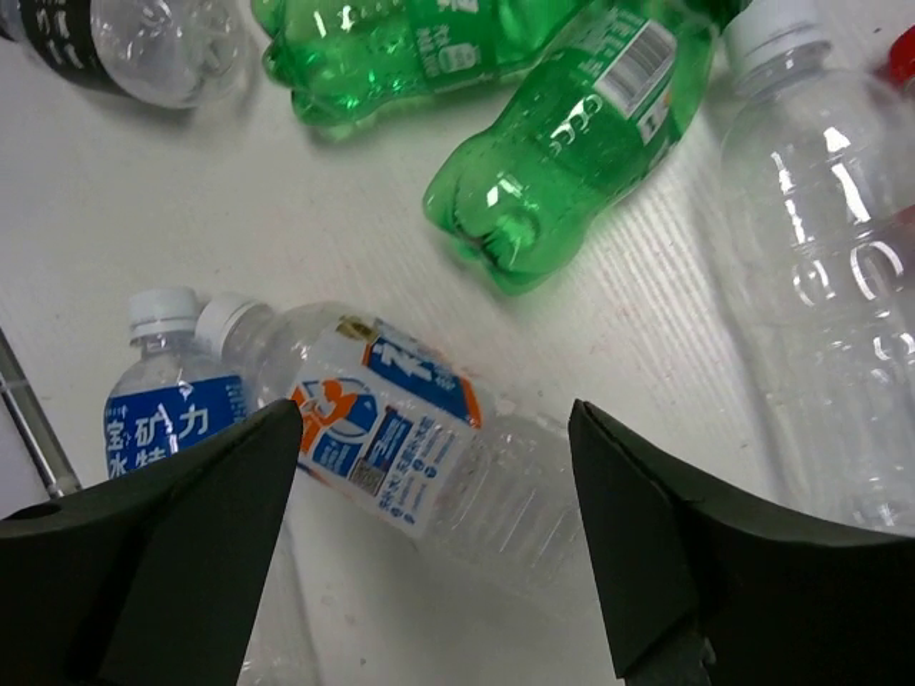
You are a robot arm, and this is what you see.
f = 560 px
In a left-to-right mirrored copy of this picture, which half holds the black label near (59, 25): right or left?
Answer: Right
Swiping the green bottle near (602, 110) away from the gripper: left or right, from the camera's view?
Answer: Right
To swap the places of the green bottle near (602, 110) and the black label near (59, 25), which way in the image must the green bottle near (602, 110) move, right or left?
Answer: Left
